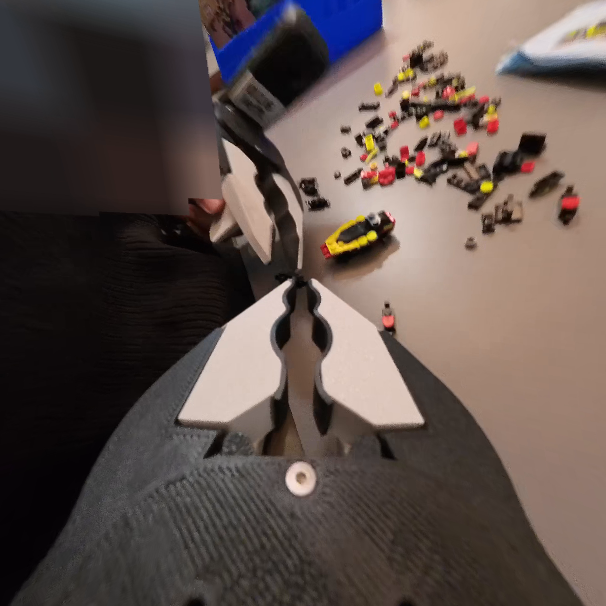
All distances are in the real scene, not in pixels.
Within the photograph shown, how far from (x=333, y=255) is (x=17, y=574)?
0.900 ft

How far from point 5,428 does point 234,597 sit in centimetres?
17.1

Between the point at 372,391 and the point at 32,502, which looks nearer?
the point at 372,391

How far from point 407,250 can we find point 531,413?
0.133 meters

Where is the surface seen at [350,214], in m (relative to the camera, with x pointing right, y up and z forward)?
(0.048, 0.090, 0.259)

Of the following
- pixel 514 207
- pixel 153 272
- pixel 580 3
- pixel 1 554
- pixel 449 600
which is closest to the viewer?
pixel 449 600

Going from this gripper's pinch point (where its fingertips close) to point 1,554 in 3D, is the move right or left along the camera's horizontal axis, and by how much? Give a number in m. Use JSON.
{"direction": "left", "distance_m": 0.155}

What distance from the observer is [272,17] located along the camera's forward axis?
1.238 ft

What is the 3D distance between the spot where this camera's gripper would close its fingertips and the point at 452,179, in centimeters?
17.4

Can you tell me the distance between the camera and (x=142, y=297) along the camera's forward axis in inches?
8.08

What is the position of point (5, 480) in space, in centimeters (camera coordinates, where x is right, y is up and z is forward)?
(-14.9, -8.9, 12.7)

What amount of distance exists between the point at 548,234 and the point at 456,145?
0.127 m

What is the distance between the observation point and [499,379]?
14.6 cm

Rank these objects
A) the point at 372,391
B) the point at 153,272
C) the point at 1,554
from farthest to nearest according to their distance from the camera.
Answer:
the point at 153,272, the point at 1,554, the point at 372,391

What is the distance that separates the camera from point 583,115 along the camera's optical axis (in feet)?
0.661

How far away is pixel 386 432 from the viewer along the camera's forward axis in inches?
2.46

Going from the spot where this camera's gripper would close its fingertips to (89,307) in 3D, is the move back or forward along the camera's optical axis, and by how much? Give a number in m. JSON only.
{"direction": "forward", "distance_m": 0.025}

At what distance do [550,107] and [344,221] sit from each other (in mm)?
194

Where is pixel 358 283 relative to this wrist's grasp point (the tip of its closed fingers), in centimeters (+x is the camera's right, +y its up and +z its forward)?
(4.7, 0.2, 6.4)

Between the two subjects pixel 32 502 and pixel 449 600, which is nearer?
pixel 449 600

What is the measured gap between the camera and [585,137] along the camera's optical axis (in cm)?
19.2

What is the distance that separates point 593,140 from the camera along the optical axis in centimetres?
18.9

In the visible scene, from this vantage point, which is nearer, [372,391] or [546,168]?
[372,391]

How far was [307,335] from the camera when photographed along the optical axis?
0.703 feet

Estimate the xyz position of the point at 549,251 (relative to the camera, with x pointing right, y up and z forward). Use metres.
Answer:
(0.162, 0.034, 0.167)

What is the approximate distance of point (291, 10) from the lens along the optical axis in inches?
6.78

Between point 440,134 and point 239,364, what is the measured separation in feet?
0.977
